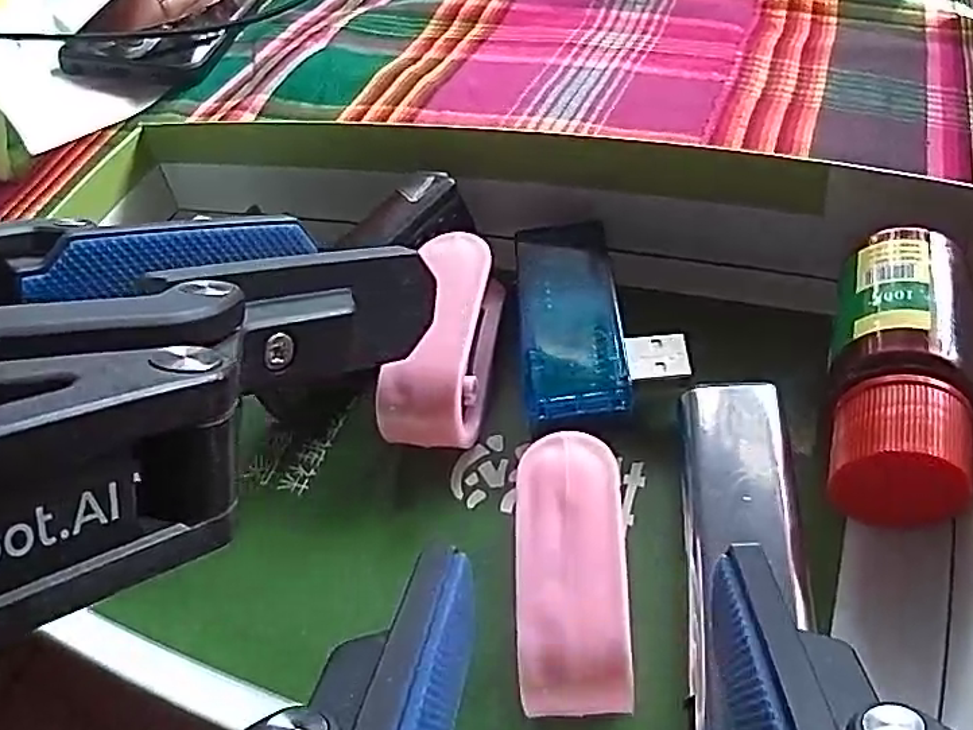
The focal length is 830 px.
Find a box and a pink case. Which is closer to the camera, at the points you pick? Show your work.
Box: pixel (727, 245), depth ≈ 19.4 cm
Pink case: pixel (570, 622), depth ≈ 12.5 cm
Comparison: 12.5 < 19.4
Closer to the camera: pink case
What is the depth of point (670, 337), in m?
0.178
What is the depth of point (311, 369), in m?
0.111
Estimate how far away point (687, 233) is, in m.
0.196
